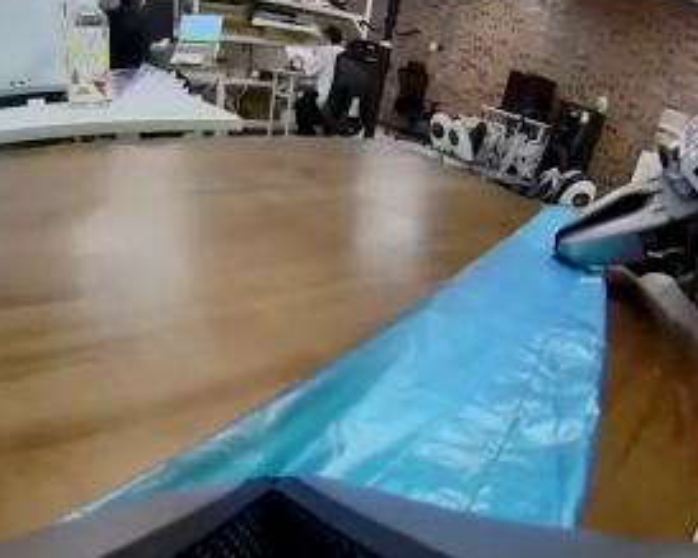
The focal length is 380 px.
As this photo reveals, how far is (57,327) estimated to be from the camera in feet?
0.464

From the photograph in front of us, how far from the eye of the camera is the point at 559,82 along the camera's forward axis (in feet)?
12.591

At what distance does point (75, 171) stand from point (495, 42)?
5.135 metres

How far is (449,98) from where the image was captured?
4734mm

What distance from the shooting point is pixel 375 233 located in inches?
12.18

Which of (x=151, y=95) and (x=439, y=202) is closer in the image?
(x=439, y=202)

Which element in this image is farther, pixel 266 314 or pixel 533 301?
pixel 533 301

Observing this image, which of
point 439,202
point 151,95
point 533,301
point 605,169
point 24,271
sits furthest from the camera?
point 605,169

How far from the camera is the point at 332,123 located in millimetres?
3137

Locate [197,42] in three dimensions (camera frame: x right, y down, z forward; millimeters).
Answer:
(-1052, -1786, 2425)

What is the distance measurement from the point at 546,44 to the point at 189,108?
4.707m

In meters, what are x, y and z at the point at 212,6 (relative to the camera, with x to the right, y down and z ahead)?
(-1.095, -2.438, 2.819)

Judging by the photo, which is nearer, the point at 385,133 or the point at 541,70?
the point at 541,70

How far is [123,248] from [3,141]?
1.119 feet

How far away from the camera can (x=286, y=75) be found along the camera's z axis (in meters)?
3.275

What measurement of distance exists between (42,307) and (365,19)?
4486 mm

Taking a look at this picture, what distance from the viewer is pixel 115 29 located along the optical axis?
135.8 cm

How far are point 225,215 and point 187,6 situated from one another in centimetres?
362.6

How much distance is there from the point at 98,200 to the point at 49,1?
49.2 centimetres

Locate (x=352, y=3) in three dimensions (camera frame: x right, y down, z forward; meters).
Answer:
(0.163, -3.137, 3.899)

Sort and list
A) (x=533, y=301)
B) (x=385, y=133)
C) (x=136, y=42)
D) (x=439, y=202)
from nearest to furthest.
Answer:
1. (x=533, y=301)
2. (x=439, y=202)
3. (x=136, y=42)
4. (x=385, y=133)

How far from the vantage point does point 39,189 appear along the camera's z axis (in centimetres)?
26.1

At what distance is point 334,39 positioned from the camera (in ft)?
10.190
